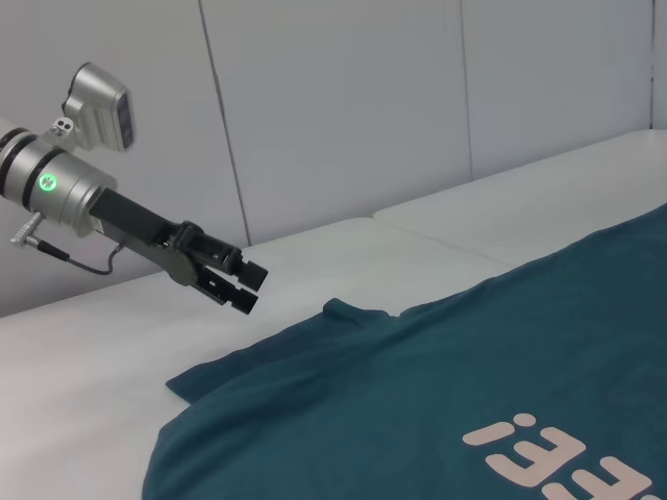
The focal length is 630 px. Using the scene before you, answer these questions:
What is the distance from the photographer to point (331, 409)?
449mm

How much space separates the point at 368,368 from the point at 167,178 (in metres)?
0.47

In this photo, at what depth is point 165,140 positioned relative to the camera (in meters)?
0.83

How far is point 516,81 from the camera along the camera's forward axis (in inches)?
40.84

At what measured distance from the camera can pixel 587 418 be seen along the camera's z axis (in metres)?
0.40

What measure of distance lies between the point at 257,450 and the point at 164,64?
0.56 m

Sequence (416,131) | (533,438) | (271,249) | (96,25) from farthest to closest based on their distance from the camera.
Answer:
1. (416,131)
2. (271,249)
3. (96,25)
4. (533,438)

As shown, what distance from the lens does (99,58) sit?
76.5cm

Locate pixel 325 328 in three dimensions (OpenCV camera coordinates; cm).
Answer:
(-1.3, 7.2, 58.9)

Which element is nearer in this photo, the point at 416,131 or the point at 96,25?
the point at 96,25

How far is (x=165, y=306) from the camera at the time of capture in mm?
719

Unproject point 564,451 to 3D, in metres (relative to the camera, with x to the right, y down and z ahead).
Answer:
(0.133, 0.118, 0.376)

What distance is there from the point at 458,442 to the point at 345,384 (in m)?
0.11

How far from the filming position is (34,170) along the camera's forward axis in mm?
484

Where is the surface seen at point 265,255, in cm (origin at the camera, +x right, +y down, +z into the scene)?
(-9.9, 0.5, 83.8)

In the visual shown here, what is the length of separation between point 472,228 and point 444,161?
240 mm

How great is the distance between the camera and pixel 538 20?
1.02 meters

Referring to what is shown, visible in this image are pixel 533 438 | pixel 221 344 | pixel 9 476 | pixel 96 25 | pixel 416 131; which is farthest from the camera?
pixel 416 131

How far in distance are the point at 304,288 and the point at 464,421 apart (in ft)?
1.06

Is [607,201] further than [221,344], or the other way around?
[607,201]

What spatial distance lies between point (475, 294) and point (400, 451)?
0.24 meters

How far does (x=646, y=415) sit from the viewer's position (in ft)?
1.30

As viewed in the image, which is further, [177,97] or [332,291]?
[177,97]
